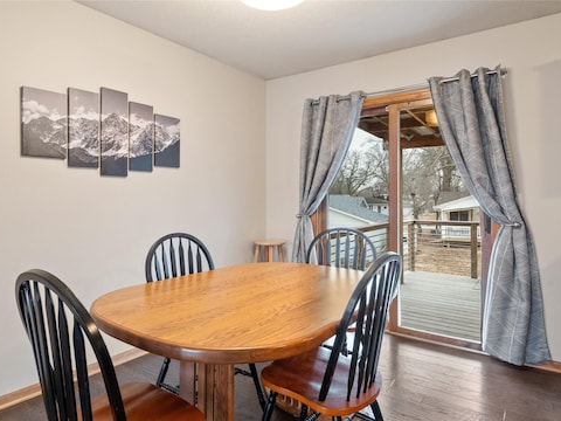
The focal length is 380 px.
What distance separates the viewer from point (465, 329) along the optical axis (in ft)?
10.5

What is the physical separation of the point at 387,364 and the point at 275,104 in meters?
2.65

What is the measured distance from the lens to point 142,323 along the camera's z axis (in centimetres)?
124

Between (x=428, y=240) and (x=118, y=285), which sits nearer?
(x=118, y=285)

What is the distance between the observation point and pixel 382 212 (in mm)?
3482

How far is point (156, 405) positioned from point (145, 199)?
1796 mm

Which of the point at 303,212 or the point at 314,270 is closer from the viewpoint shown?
the point at 314,270

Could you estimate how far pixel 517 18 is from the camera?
279 centimetres

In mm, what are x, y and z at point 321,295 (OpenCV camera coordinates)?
(175, 367, 1673)

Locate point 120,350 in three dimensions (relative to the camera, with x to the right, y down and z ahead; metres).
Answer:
(-1.15, 1.00, 2.65)

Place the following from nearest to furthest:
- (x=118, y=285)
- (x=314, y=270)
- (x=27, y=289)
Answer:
1. (x=27, y=289)
2. (x=314, y=270)
3. (x=118, y=285)

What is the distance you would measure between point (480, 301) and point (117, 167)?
9.55 feet

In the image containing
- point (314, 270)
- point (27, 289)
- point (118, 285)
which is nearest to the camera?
point (27, 289)

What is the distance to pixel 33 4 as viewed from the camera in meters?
2.10

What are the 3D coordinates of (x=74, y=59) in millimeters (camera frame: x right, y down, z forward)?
(-1311, -962, 2311)

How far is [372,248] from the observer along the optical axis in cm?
244

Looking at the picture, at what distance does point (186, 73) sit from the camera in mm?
3142

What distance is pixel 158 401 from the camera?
1.30 m

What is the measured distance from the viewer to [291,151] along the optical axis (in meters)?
3.93

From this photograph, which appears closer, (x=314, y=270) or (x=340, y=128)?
(x=314, y=270)

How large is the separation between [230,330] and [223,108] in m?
2.72

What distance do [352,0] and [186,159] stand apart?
5.52ft

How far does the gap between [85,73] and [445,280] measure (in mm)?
3166
